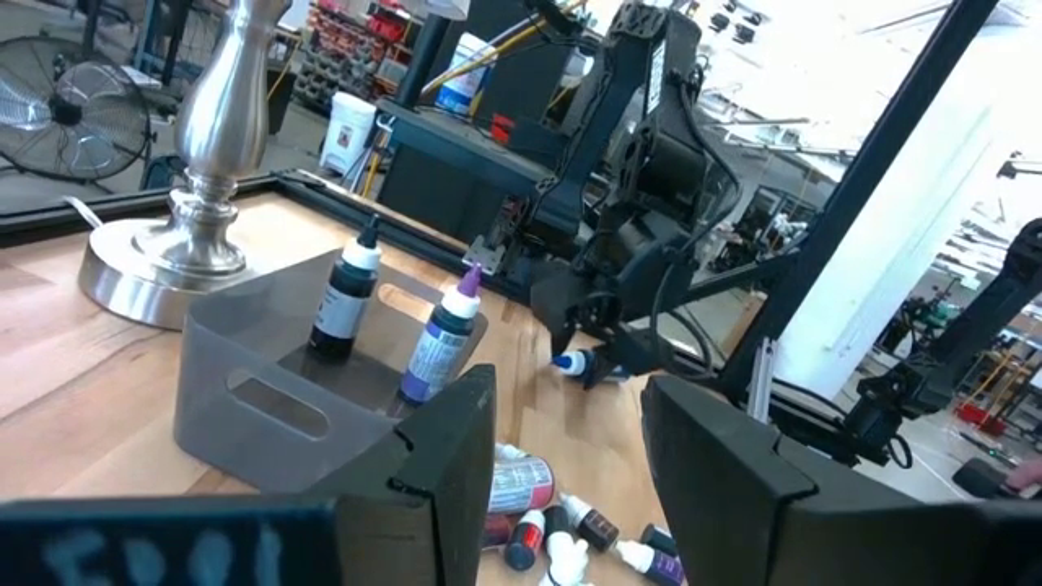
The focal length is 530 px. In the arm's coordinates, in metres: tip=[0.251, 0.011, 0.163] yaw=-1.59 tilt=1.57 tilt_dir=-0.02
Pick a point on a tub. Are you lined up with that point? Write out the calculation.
Tub: pixel (295, 391)
Going straight down, the gripper lands: below the image
Error right in the image: about -0.084 m
Error up in the image: about 0.139 m
Image right, in the arm's axes = (cos(yaw), sin(yaw)) = (cos(-1.59), sin(-1.59)) = (-0.019, -1.000)
Image up, in the arm's axes = (-sin(yaw), cos(yaw)) = (1.000, -0.019)
Move = error right * image right + error up * image up = -0.084 * (-0.019, -1.000) + 0.139 * (1.000, -0.019) = (0.141, 0.081) m
Target = tip + move = (0.251, 0.011) + (0.141, 0.081) = (0.392, 0.092) m
Length of the move = sqrt(0.141^2 + 0.081^2) = 0.163 m
Lined up (within 0.02 m)? 0.163 >= 0.02, so no
